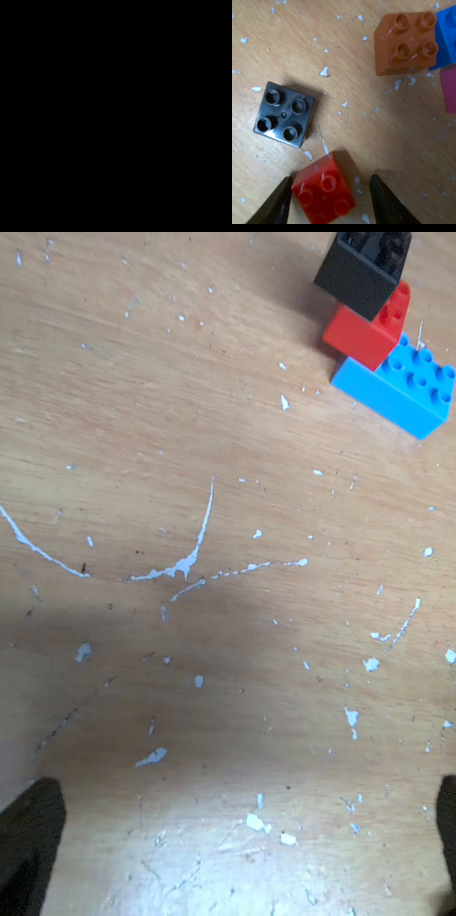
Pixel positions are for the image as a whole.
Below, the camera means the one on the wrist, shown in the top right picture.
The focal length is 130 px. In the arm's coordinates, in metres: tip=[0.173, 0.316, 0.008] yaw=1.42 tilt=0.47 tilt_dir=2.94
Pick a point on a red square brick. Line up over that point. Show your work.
Red square brick: pixel (324, 191)
Going straight down, the gripper lands at: (328, 182)
Gap right in the picture ≈ -0.003 m
Gap up in the picture ≈ 0.005 m (measured in the arm's xy plane; from this camera angle, the point appears below the landing spot)
Picture right, in the arm's axes = (cos(yaw), sin(yaw)) = (cos(1.42), sin(1.42)) = (0.150, 0.989)
Picture up, in the arm's axes = (-sin(yaw), cos(yaw)) = (-0.989, 0.150)
Move = gap right * picture right + gap up * picture up = -0.003 * (0.150, 0.989) + 0.005 * (-0.989, 0.150) = (-0.005, -0.002) m
Target = tip + move = (0.173, 0.316) + (-0.005, -0.002) = (0.168, 0.314) m
Length of the move = sqrt((-0.005)^2 + (-0.002)^2) = 0.005 m
Lined up before the move (within 0.02 m)? 0.005 < 0.02, so yes
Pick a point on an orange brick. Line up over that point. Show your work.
Orange brick: pixel (405, 42)
Going straight down, the gripper lands at: (328, 182)
Gap right in the picture ≈ 0.043 m
Gap up in the picture ≈ 0.088 m
Picture right, in the arm's axes = (cos(yaw), sin(yaw)) = (cos(1.42), sin(1.42)) = (0.150, 0.989)
Picture up, in the arm's axes = (-sin(yaw), cos(yaw)) = (-0.989, 0.150)
Move = gap right * picture right + gap up * picture up = 0.043 * (0.150, 0.989) + 0.088 * (-0.989, 0.150) = (-0.081, 0.056) m
Target = tip + move = (0.173, 0.316) + (-0.081, 0.056) = (0.092, 0.372) m
Length of the move = sqrt((-0.081)^2 + 0.056^2) = 0.098 m
Lined up before the move (within 0.02 m)? 0.098 >= 0.02, so no
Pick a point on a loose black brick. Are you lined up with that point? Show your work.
Loose black brick: pixel (284, 114)
Going straight down, the gripper lands at: (328, 182)
Gap right in the picture ≈ -0.029 m
Gap up in the picture ≈ 0.048 m
Picture right, in the arm's axes = (cos(yaw), sin(yaw)) = (cos(1.42), sin(1.42)) = (0.150, 0.989)
Picture up, in the arm's axes = (-sin(yaw), cos(yaw)) = (-0.989, 0.150)
Move = gap right * picture right + gap up * picture up = -0.029 * (0.150, 0.989) + 0.048 * (-0.989, 0.150) = (-0.052, -0.021) m
Target = tip + move = (0.173, 0.316) + (-0.052, -0.021) = (0.121, 0.295) m
Length of the move = sqrt((-0.052)^2 + (-0.021)^2) = 0.056 m
Lined up (within 0.02 m)? 0.056 >= 0.02, so no
